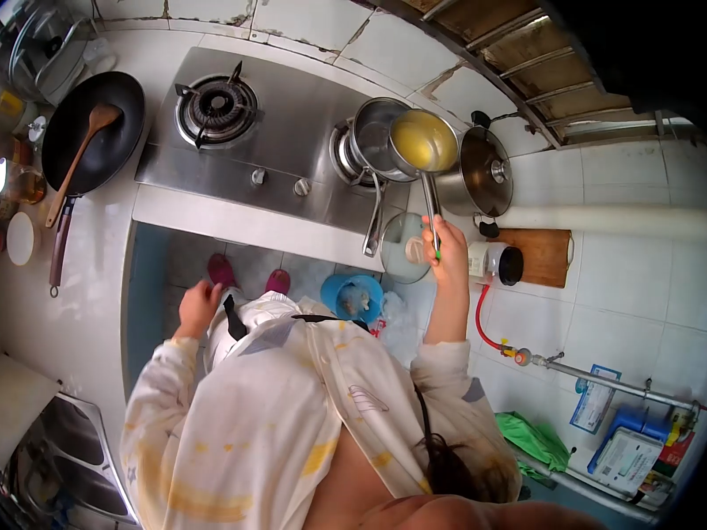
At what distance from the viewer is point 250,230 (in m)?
0.57

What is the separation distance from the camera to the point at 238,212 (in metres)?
0.56

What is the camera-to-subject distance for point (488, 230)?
2.316 feet

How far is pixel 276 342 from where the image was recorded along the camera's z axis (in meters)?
0.33

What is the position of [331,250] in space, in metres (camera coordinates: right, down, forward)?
(-0.054, -0.037, 0.665)

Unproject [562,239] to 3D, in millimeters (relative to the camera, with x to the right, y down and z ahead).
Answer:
(651, -75, 654)

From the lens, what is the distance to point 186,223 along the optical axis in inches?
20.11

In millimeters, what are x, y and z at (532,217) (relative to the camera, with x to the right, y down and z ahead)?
(556, -144, 697)

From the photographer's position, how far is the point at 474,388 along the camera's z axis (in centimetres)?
36.0

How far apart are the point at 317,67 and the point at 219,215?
1.578 ft

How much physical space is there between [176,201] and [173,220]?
0.04 m

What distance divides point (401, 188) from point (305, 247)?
32.5 cm

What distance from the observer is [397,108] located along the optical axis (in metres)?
0.55

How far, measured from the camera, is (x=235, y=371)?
259mm

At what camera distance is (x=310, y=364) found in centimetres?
31.4

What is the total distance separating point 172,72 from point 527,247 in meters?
1.15

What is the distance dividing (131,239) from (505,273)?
3.247ft

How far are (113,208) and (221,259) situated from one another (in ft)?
2.60
